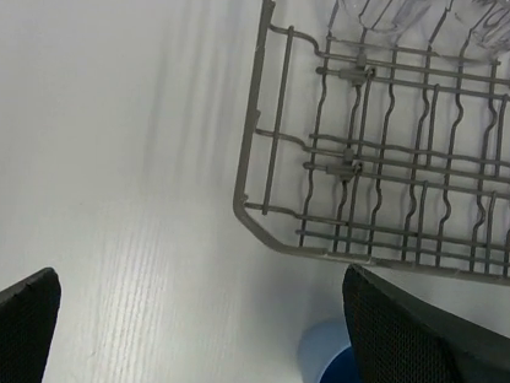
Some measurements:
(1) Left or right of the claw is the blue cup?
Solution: The blue cup? right.
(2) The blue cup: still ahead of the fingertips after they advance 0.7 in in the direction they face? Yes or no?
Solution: Yes.
